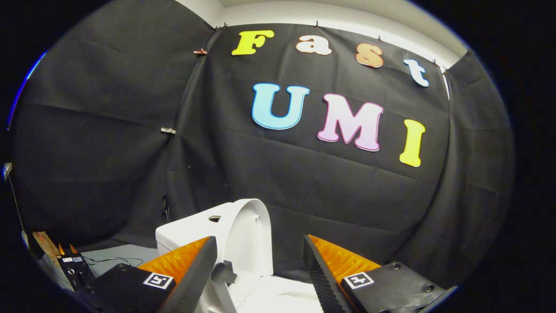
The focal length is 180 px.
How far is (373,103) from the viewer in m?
0.87

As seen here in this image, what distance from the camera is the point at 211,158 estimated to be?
0.92 meters

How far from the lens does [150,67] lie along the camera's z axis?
0.69m

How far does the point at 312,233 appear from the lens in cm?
81.4

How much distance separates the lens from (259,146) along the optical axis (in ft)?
2.90

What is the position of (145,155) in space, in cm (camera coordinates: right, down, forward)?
(-73.4, -2.2, 78.5)

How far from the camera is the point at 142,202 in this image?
78.6cm

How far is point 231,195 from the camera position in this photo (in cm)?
88.9

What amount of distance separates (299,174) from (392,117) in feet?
2.17

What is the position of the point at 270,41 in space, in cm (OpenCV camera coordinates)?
(-3.2, -103.2, 108.6)

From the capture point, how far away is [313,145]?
0.85 meters

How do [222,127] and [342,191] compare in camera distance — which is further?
[222,127]

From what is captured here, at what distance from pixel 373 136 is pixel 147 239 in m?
1.53

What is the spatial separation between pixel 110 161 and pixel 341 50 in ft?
5.35

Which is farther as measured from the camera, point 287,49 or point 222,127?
point 287,49

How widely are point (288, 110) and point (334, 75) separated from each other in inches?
16.48

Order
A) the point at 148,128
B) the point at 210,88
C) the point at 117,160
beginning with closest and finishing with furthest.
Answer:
the point at 117,160 < the point at 148,128 < the point at 210,88

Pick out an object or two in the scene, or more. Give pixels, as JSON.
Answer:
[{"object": "lid", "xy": [249, 237]}, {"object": "tank", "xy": [188, 231]}, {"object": "toilet", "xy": [284, 306]}]
